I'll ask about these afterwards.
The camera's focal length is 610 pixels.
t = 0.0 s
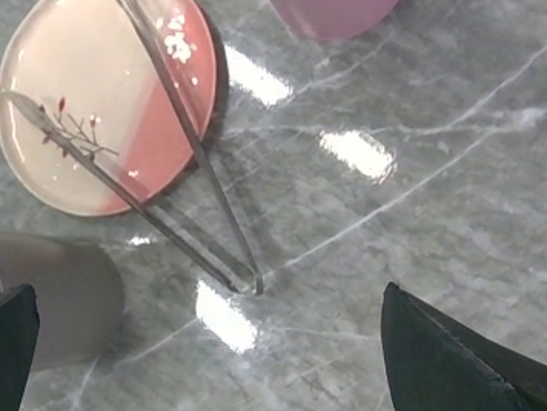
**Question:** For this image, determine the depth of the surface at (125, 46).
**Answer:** About 0.494 m.

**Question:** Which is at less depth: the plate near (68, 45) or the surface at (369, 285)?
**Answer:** The surface at (369, 285).

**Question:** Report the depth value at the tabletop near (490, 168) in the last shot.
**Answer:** About 0.415 m.

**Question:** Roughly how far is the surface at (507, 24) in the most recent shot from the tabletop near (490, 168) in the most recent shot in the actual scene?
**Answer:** About 0.098 m.

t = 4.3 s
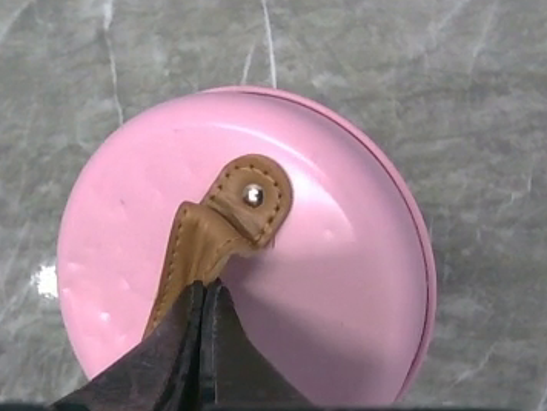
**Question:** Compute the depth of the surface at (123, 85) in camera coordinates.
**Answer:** About 0.374 m.

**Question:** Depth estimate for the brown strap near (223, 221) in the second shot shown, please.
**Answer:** About 0.142 m.

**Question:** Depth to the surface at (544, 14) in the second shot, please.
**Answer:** About 0.350 m.

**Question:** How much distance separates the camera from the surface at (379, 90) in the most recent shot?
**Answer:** About 0.354 m.

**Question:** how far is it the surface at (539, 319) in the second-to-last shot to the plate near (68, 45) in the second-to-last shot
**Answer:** About 0.421 m.

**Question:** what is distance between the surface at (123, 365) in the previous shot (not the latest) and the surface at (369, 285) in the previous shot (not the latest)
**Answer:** About 0.205 m.

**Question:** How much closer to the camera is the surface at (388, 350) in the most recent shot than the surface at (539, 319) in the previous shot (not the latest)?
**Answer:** 0.255 m.

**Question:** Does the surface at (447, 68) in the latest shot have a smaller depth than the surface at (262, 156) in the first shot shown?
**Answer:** Yes.

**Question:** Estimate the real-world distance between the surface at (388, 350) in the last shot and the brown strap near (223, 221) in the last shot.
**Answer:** About 0.048 m.

